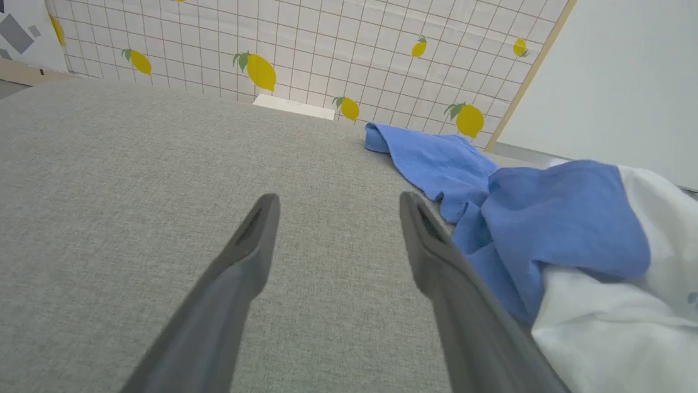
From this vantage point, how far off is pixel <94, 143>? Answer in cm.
Approximately 23.6 cm.
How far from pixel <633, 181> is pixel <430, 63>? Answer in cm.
Approximately 68.8 cm.
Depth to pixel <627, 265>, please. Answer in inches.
Approximately 6.5 in.
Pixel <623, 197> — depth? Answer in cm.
Approximately 17.7 cm.
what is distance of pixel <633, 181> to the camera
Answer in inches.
Approximately 7.0 in.
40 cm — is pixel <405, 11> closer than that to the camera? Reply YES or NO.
NO.
